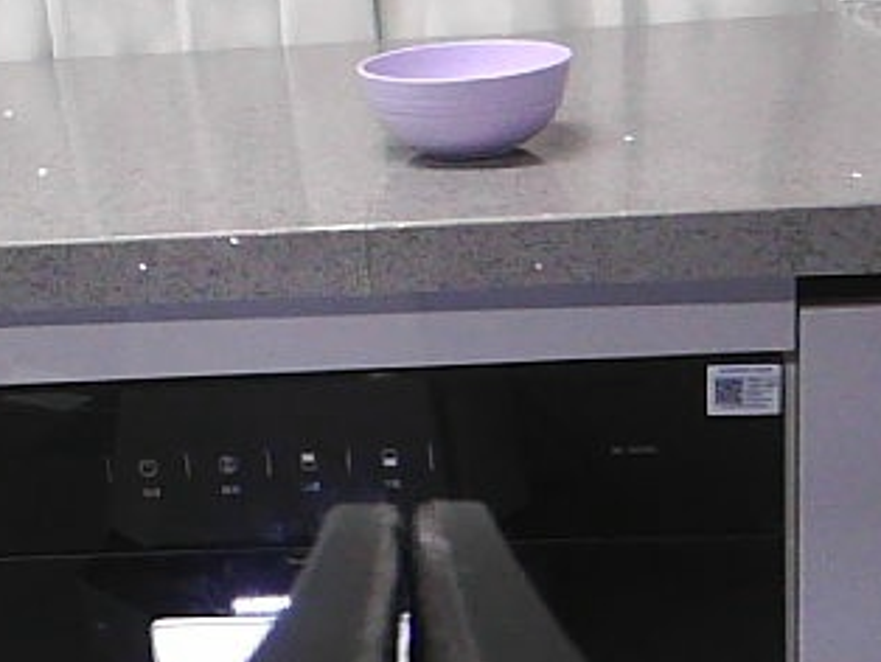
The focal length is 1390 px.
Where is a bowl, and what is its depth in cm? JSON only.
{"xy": [458, 99], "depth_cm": 79.8}
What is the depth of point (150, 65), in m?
1.29
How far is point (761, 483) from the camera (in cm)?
77.9
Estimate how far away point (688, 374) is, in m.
0.76
